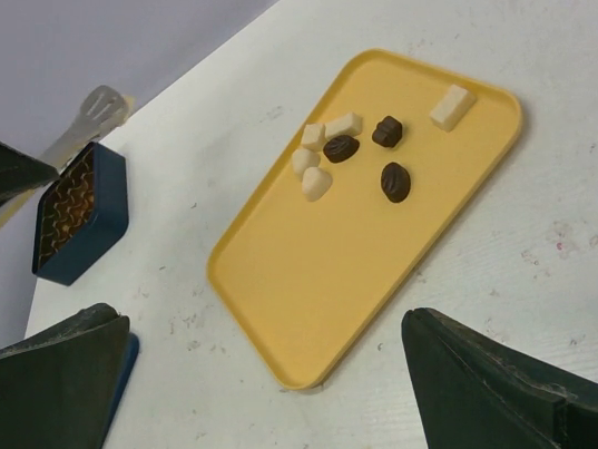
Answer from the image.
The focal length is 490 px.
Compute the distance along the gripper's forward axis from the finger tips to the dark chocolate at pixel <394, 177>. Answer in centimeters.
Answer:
23.7 cm
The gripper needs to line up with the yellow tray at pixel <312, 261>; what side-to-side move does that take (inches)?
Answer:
right: 1.7 in
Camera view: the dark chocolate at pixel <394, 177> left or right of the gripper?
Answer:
right
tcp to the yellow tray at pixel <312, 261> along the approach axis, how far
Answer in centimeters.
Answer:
21.4 cm
